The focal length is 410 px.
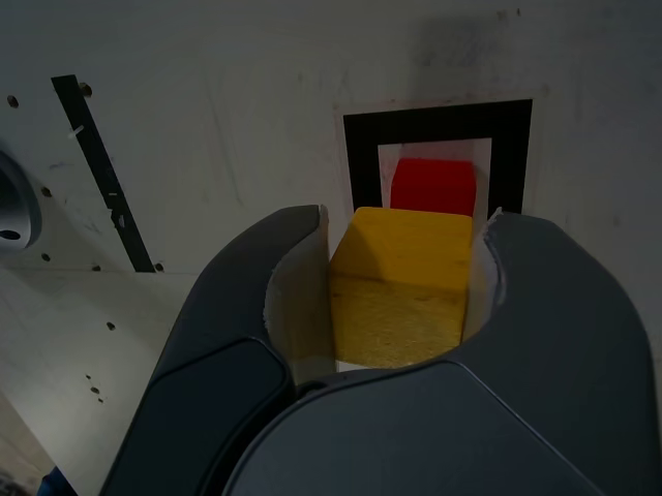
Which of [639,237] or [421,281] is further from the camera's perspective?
[639,237]

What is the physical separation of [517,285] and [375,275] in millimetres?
39

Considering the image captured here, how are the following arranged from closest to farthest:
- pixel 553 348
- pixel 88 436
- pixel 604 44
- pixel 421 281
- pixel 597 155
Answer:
pixel 553 348, pixel 421 281, pixel 604 44, pixel 597 155, pixel 88 436

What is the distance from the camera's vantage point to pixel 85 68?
9.94 inches

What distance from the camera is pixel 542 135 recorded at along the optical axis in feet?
0.68

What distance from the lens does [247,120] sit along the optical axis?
9.57 inches

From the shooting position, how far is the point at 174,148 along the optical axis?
265 mm

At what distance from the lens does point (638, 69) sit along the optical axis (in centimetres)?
18.4

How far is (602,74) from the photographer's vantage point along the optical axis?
7.42 inches

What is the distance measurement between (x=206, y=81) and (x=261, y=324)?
205 mm

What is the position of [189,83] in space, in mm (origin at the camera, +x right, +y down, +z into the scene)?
(-83, -99, 240)

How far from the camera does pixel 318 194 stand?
25.6cm

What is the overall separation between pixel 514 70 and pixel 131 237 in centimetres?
28.2

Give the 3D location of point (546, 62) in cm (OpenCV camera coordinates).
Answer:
(10.5, -8.9, 19.2)

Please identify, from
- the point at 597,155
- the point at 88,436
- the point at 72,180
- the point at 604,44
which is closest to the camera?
the point at 604,44

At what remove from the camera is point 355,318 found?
0.11 meters

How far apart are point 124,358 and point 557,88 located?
16.40 inches

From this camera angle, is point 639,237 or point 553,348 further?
point 639,237

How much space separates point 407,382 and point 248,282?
4.1 cm

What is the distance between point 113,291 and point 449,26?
0.33 m

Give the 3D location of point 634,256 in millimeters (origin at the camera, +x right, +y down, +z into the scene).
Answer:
(174, 5, 226)

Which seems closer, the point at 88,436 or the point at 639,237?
the point at 639,237

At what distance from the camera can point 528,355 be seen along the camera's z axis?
6.2cm
